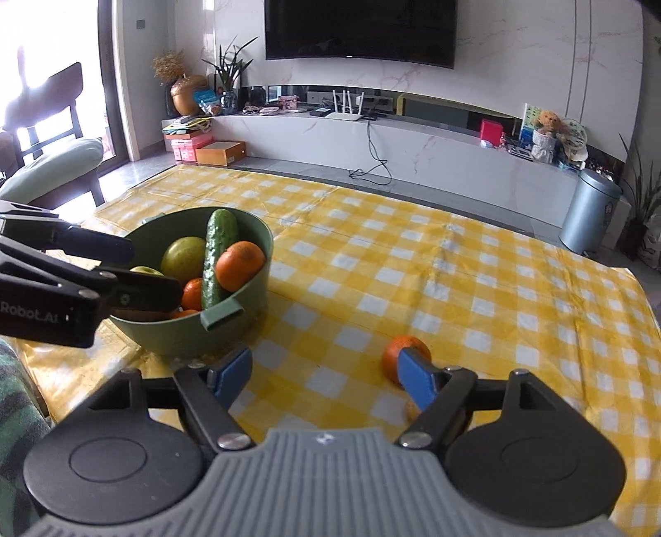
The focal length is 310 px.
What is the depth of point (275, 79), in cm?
184.5
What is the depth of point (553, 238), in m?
1.267
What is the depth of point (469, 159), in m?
1.419
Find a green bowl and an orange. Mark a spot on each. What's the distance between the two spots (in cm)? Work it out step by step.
Green bowl: pixel (189, 336), depth ≈ 22.9 cm
Orange: pixel (242, 260), depth ≈ 25.4 cm
Difference across the image ≈ 7.3 cm
Depth difference = 25.4 - 22.9 = 2.5 cm
Distance = sqrt(difference across the image^2 + depth difference^2) = sqrt(7.3^2 + 2.5^2) = 7.7 cm
